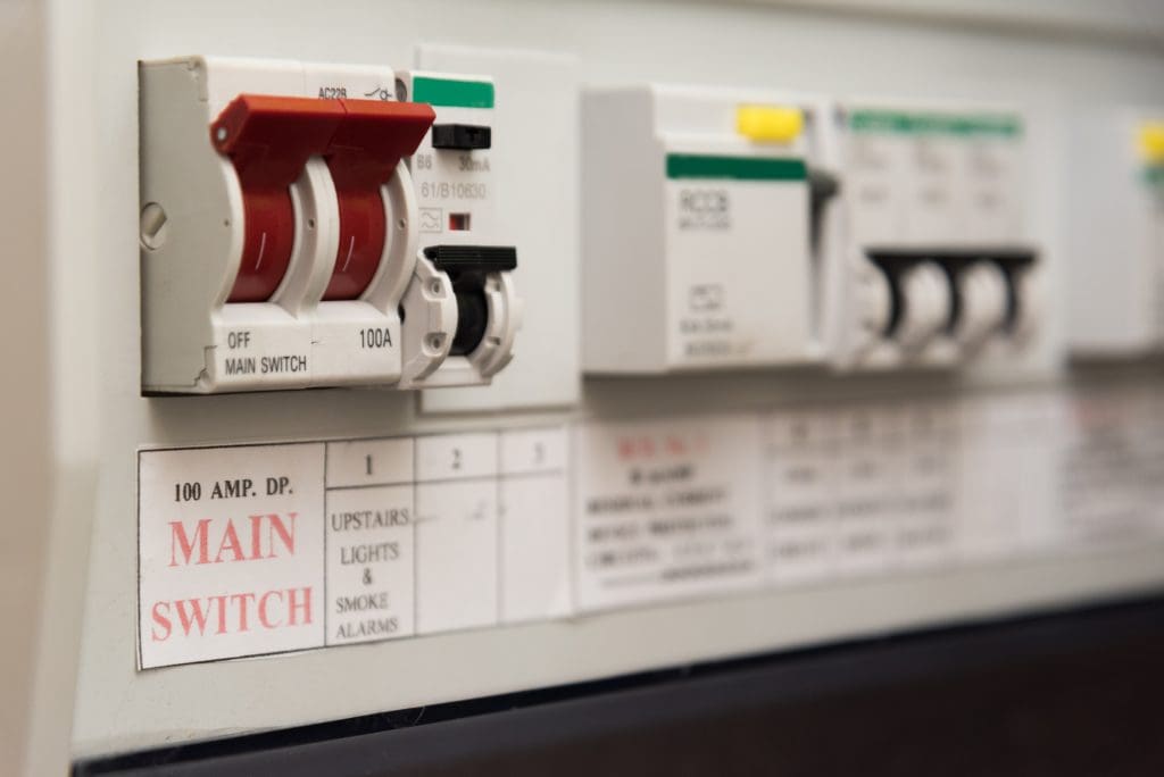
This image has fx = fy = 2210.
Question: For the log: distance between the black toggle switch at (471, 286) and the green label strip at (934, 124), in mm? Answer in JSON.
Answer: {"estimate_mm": 105}

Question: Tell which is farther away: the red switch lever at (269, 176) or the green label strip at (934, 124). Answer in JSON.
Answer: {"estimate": "green label strip"}

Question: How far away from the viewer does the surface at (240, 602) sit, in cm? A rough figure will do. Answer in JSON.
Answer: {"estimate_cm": 32}

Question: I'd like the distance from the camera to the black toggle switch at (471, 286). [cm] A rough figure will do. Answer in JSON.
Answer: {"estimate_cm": 33}

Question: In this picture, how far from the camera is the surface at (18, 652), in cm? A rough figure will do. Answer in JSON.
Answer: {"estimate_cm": 30}

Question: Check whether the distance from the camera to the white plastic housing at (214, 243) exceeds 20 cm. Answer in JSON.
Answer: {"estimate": true}

